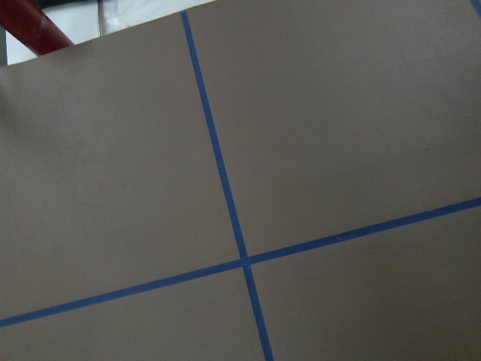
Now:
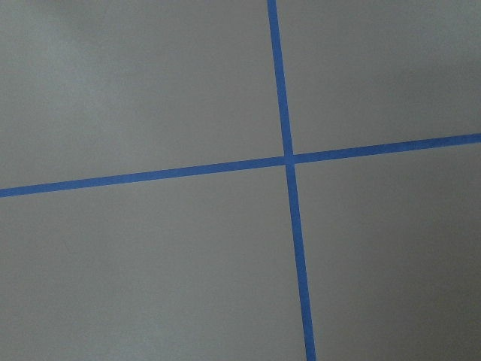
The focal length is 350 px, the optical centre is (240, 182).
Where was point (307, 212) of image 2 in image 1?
[267, 308]
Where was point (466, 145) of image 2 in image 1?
[392, 229]
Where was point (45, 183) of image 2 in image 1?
[30, 312]
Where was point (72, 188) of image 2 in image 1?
[55, 313]
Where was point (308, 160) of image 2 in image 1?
[261, 260]
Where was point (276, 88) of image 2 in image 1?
[226, 200]
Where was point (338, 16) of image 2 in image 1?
[269, 136]
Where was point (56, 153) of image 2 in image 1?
[40, 281]
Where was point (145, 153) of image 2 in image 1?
[119, 272]
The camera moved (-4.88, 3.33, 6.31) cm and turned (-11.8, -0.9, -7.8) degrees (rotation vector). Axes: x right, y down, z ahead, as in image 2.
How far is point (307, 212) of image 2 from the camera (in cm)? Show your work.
In image 1: (267, 308)
Lens distortion: small
Corrected for the turn = (267, 308) rotated by (11.8, 0.9, 7.8) degrees = (259, 234)
Parallax in x = 259 - 307 = -48 px
Pixels from centre = 259 - 240 = 19 px
Depth = (focal length * move right - pixels from centre * move ahead) / parallax = (350 * (-4.88) - 19 * 6.31) / (-48) = (-1708 - 119.89) / (-48) = -1827.89 / (-48) = 38.1 cm
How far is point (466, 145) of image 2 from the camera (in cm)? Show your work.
In image 1: (392, 229)
Lens distortion: small
Corrected for the turn = (392, 229) rotated by (11.8, 0.9, 7.8) degrees = (394, 177)
Parallax in x = 394 - 466 = -72 px
Pixels from centre = 394 - 240 = 154 px
Depth = (focal length * move right - pixels from centre * move ahead) / parallax = (350 * (-4.88) - 154 * 6.31) / (-72) = (-1708 - 971.74) / (-72) = -2679.74 / (-72) = 37.2 cm
